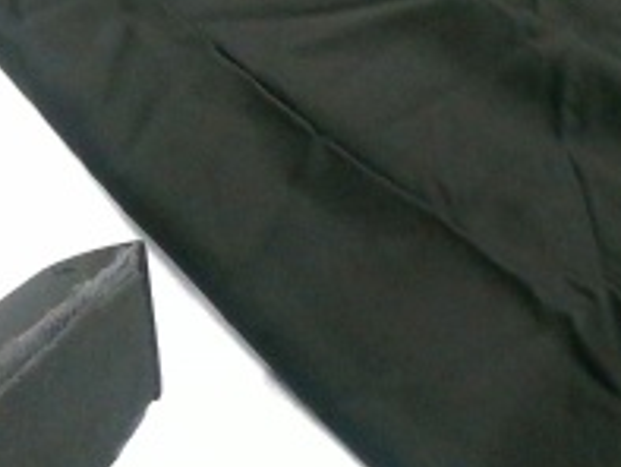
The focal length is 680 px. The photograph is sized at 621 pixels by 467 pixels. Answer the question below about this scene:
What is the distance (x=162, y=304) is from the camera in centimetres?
12.7

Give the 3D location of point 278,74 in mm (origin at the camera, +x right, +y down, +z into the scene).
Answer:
(-6, -36, 155)

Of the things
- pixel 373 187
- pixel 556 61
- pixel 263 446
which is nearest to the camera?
pixel 263 446

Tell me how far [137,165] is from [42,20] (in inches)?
1.77

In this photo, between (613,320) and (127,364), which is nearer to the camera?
(127,364)

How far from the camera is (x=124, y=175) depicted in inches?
5.38

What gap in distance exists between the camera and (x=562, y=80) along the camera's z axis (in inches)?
6.29

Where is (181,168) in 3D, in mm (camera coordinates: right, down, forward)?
(-24, -12, 136)

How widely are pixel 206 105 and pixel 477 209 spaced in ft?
0.199

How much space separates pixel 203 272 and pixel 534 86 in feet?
0.294

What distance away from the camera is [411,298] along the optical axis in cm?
12.8

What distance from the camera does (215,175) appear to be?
13.5 centimetres

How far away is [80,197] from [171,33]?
1.79 inches

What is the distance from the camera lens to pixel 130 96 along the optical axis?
0.147 meters

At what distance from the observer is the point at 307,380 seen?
12.1 cm

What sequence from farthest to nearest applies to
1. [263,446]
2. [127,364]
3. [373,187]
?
[373,187] > [263,446] > [127,364]

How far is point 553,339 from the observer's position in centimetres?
12.9

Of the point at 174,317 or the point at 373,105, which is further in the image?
the point at 373,105

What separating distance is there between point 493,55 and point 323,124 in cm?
4.9

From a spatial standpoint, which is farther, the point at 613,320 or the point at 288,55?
the point at 288,55

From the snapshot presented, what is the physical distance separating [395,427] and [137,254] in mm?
59

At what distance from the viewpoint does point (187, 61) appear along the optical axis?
0.154m

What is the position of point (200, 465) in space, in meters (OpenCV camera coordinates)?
(-0.017, 0.037, 0.113)
